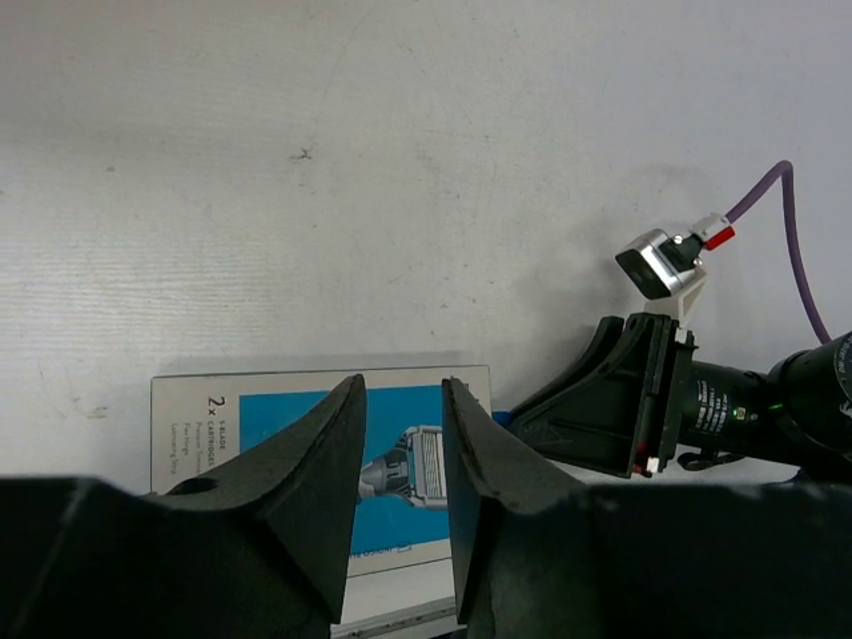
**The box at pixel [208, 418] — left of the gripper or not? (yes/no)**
yes

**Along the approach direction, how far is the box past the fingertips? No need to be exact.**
~57 mm

